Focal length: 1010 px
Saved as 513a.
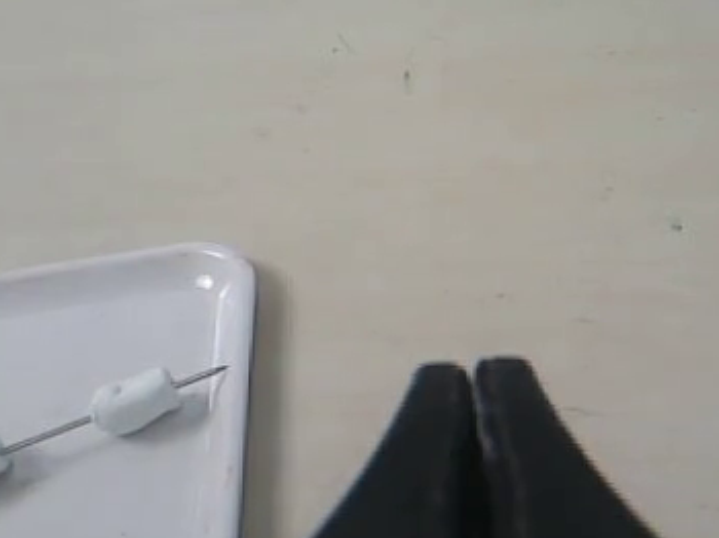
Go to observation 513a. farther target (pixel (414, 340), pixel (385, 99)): Pixel (385, 99).
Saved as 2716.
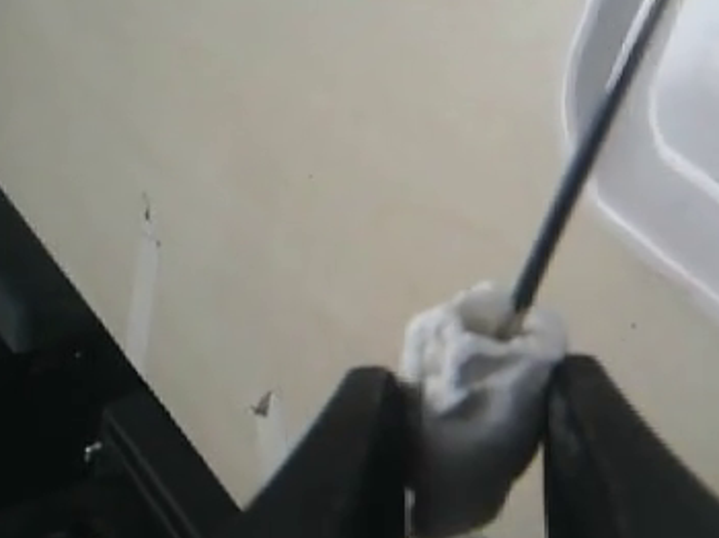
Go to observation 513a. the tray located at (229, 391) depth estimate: 38.0 cm.
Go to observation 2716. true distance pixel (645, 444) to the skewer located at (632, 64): 13.3 cm.
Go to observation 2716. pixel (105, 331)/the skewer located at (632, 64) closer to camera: The skewer located at (632, 64).
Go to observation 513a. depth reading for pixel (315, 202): 46.3 cm.
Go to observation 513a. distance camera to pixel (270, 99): 54.4 cm.
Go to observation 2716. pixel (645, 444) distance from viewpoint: 9.5 cm.
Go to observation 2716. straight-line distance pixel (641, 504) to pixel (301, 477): 3.0 cm.
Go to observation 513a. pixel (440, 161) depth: 47.4 cm.
